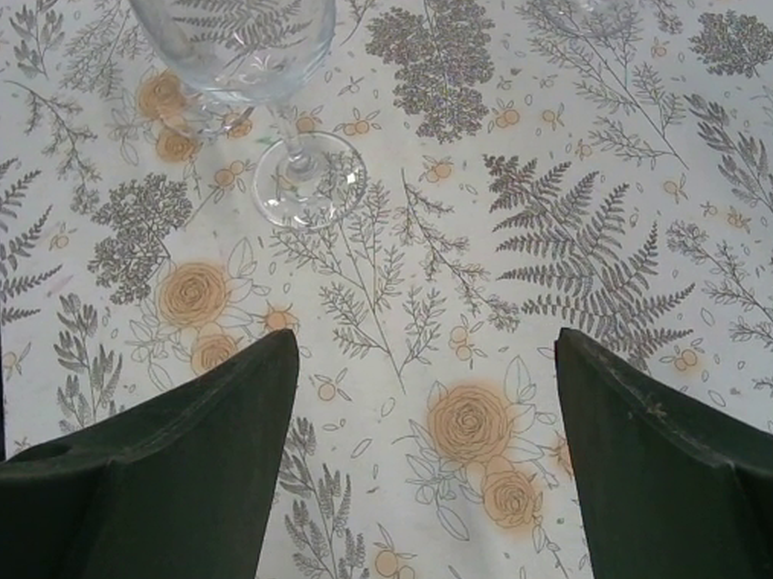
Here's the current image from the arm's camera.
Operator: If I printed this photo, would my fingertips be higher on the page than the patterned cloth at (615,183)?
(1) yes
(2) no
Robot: 2
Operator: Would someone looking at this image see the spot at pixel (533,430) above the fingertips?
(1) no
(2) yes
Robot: 1
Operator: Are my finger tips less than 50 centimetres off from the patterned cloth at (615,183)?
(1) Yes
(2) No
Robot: 1
